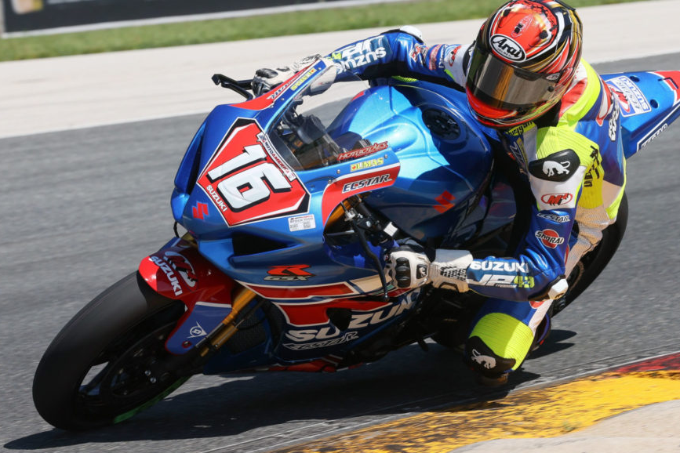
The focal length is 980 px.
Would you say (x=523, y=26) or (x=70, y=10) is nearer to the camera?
(x=523, y=26)

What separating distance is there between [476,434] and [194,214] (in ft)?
4.46

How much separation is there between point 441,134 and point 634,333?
164 cm

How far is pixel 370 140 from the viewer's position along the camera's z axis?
393 centimetres

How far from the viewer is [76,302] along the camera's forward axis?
5.43 metres

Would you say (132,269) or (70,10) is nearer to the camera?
(132,269)

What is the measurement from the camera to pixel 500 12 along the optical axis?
154 inches

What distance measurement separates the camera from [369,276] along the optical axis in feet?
12.6

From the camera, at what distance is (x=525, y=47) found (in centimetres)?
375

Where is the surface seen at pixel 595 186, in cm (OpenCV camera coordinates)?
(108, -17, 417)

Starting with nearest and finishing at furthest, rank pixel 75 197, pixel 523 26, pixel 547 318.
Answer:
1. pixel 523 26
2. pixel 547 318
3. pixel 75 197

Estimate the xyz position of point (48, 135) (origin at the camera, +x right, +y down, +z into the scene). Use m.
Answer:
(-2.68, -0.84, 9.08)

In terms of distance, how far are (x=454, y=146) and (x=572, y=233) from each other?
771mm

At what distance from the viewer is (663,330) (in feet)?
16.2

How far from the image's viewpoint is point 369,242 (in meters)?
3.75

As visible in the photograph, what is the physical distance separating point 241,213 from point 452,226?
3.33 ft

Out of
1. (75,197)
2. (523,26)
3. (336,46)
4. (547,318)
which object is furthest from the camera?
(336,46)

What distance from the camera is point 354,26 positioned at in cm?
1386

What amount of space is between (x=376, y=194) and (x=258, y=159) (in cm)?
54

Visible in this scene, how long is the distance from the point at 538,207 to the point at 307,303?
0.99 m

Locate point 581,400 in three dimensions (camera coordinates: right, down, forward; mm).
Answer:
(992, 716, 4034)

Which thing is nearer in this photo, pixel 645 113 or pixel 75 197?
pixel 645 113

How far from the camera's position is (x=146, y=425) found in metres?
4.12
